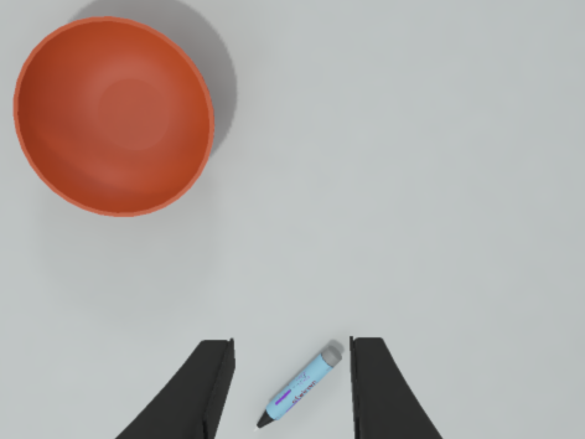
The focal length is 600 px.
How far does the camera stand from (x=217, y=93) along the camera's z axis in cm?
45.0

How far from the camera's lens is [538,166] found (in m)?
0.451

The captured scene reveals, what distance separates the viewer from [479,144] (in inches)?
17.69

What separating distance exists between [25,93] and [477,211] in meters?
0.336

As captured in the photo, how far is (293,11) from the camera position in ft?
1.417

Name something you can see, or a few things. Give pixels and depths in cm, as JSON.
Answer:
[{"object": "marker", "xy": [300, 386], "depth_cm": 49.3}, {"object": "bowl", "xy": [113, 117], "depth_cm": 45.4}]

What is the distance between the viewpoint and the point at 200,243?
481 millimetres

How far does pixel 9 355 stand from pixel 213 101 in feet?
0.894

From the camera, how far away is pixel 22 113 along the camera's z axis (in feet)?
1.377

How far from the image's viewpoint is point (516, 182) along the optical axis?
17.94 inches

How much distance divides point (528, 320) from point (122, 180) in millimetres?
340

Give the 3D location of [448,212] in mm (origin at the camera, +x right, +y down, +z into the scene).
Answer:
(121, -5, 464)

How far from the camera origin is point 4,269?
0.495 metres

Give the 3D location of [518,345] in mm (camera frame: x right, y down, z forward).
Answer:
(188, 105, 491)

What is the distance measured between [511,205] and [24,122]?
1.174 feet
